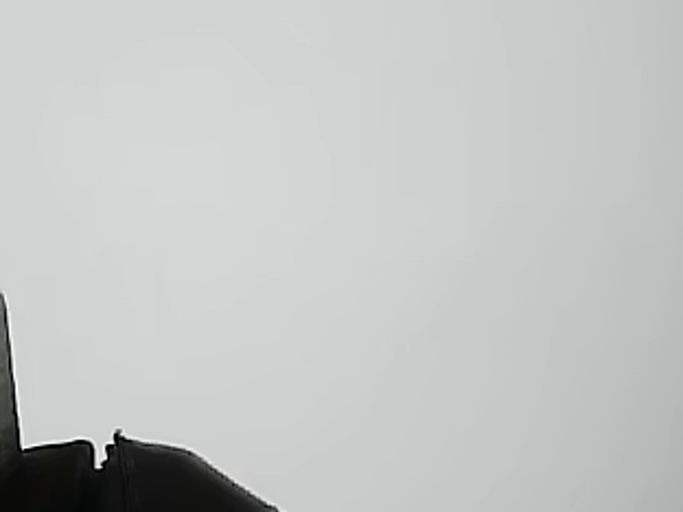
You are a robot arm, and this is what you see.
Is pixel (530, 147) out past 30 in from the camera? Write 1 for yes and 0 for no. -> 0
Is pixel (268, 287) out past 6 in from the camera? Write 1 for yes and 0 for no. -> 1
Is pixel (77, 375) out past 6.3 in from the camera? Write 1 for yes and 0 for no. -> 1
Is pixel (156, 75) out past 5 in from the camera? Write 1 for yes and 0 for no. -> 1
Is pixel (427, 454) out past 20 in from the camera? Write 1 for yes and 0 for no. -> 0
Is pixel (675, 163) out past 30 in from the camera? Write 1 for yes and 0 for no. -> 0
